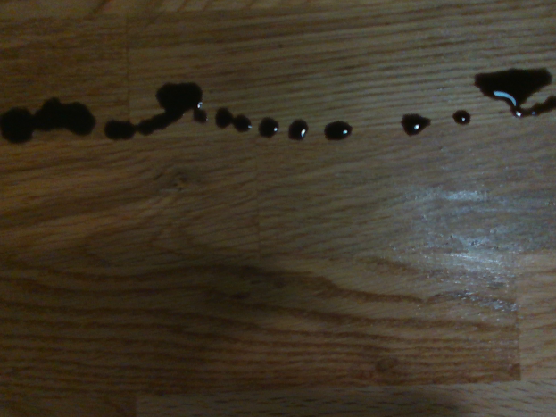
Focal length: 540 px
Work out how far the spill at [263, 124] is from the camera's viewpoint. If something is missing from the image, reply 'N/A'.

22.3 centimetres.

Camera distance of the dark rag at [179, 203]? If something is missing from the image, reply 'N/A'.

N/A

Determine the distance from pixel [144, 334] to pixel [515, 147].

16.9 centimetres.

